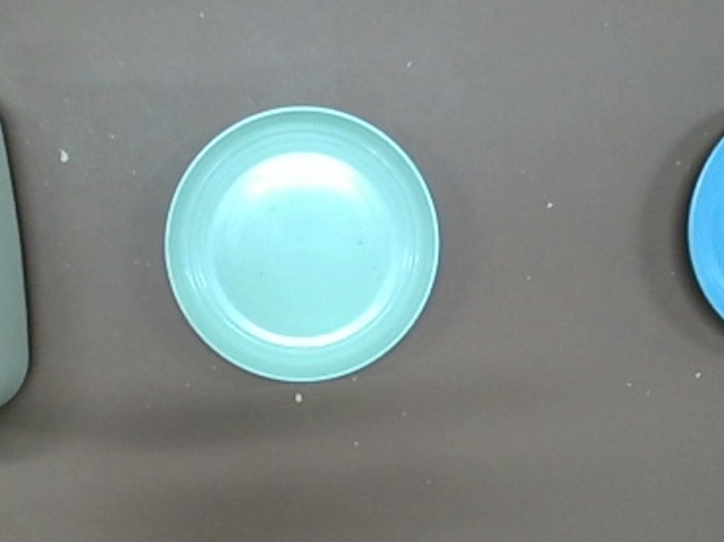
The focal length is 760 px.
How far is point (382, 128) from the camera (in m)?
0.563
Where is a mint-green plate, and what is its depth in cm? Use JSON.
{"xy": [302, 239], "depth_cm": 56.8}
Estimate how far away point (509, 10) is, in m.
0.551
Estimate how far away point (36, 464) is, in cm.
59.8
